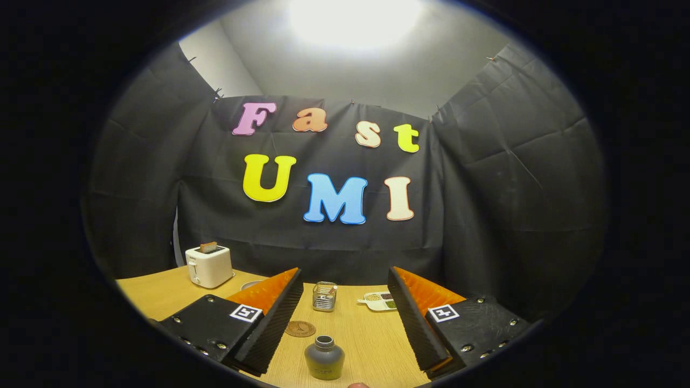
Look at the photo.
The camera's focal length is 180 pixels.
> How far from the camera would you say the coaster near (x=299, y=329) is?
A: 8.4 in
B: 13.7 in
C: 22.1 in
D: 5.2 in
B
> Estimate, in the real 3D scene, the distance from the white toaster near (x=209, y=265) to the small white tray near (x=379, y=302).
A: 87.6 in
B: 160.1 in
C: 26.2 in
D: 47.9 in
C
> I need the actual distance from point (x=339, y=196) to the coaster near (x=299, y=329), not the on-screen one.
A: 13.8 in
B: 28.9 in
B
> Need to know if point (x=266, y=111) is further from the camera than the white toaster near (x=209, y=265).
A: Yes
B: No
A
